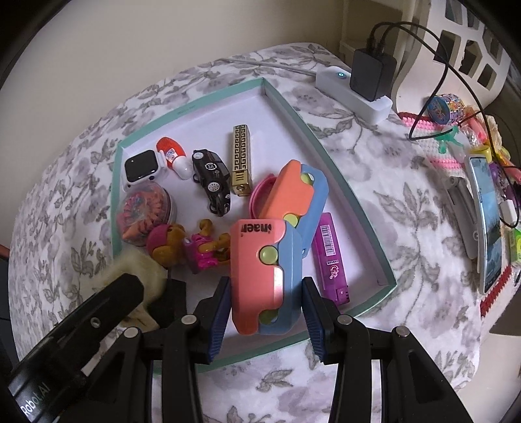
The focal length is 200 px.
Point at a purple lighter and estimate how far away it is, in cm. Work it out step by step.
Location: (330, 257)
Edges: (315, 262), (341, 256)
Size in pixels = sqrt((341 - 315)^2 + (262 - 256)^2) = 27 px
Physical size ≈ 2.2 cm
Distance from the camera = focal length * physical size / size in pixels = 200 * 2.2 / 27 = 16.3 cm
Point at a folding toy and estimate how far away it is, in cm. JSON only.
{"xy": [267, 267], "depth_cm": 10.8}
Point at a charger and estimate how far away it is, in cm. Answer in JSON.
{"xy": [371, 75], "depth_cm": 15.4}
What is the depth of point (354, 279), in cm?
15.9
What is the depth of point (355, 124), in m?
0.21
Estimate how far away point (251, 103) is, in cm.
23.9
